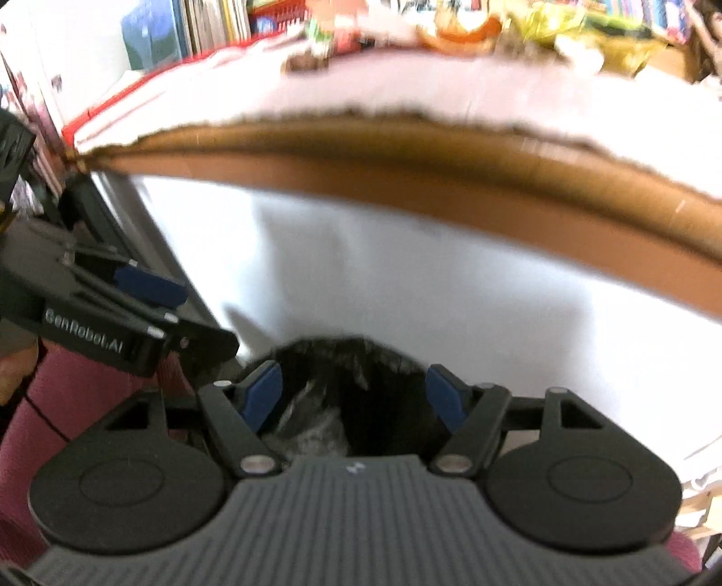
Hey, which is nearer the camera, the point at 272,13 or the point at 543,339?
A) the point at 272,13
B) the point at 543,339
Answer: B) the point at 543,339
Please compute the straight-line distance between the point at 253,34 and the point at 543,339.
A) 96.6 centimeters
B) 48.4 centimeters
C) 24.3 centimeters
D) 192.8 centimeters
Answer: A) 96.6 centimeters
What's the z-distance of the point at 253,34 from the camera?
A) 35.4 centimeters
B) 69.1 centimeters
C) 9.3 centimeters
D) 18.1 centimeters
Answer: B) 69.1 centimeters
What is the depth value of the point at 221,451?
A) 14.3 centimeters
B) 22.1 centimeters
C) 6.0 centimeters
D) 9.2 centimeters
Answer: C) 6.0 centimeters
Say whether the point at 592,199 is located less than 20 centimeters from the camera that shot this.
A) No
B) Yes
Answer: B) Yes
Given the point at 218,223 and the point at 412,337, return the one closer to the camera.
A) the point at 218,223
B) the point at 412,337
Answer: B) the point at 412,337
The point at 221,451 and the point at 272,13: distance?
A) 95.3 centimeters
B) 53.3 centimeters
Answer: A) 95.3 centimeters
